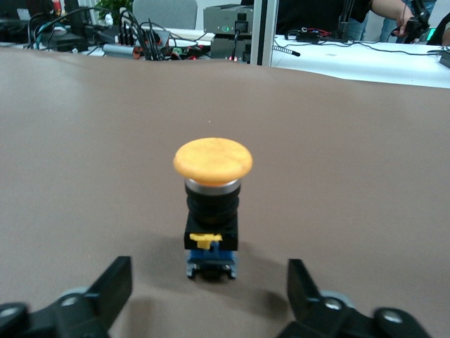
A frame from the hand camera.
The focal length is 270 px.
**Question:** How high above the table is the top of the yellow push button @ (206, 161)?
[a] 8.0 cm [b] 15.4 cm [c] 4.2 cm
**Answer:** a

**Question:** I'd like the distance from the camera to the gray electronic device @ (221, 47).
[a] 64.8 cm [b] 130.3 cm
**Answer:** a

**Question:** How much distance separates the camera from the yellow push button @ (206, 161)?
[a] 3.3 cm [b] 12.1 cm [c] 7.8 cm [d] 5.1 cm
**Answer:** b

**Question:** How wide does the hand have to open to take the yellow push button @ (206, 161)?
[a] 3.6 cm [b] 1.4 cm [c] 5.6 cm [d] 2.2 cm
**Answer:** a

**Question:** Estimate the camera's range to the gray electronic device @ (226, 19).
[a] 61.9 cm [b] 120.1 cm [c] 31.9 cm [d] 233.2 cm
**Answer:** a

